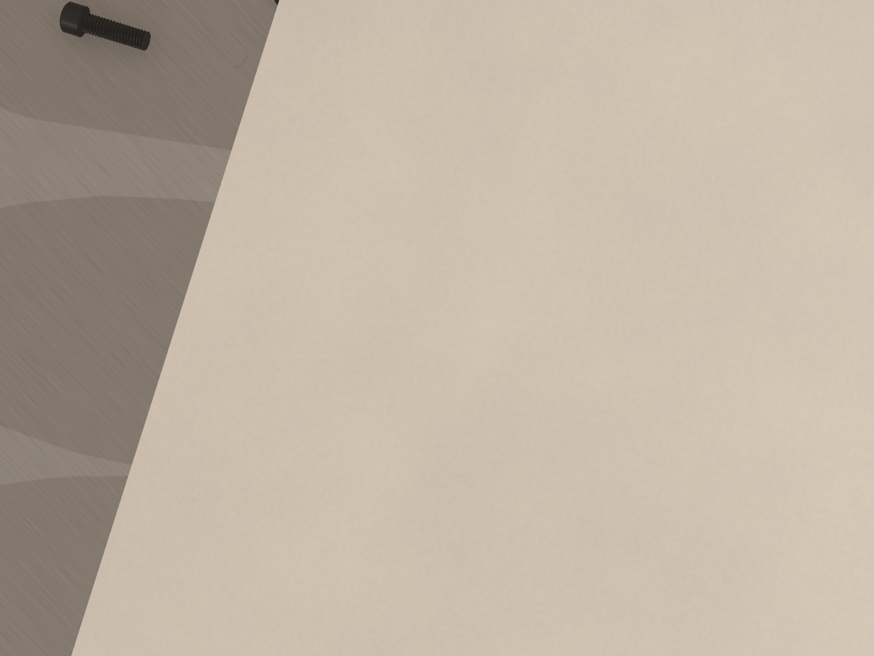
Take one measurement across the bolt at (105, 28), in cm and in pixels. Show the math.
Real span ≈ 2.7 cm
Edges: (60, 14), (149, 42)
Span in the image = √((149 − 60)² + (42 − 14)²) = 93 px
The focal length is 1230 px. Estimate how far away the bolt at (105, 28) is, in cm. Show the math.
Depth = focal length × real span / span in the image = 1230 × 2.7 / 93 = 35.7 cm
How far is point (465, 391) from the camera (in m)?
0.20
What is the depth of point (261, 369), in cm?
19.5
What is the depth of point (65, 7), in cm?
36.2
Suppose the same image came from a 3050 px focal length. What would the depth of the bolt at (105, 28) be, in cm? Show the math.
Depth = focal length × real span / span in the image = 3050 × 2.7 / 93 = 88.5 cm
